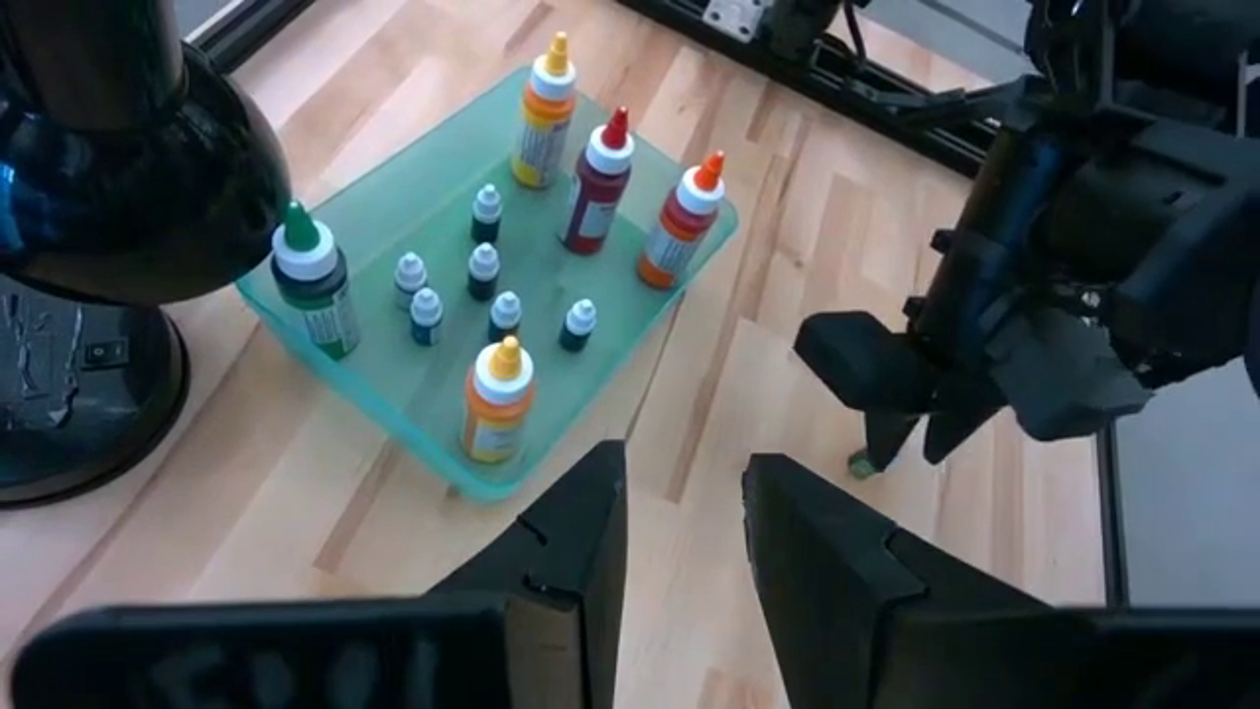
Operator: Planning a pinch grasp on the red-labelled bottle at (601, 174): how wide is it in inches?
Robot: Approx. 1.3 inches
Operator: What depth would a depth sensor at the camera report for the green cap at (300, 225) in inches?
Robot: Approx. 11.5 inches
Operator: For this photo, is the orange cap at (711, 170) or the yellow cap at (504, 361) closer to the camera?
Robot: The yellow cap
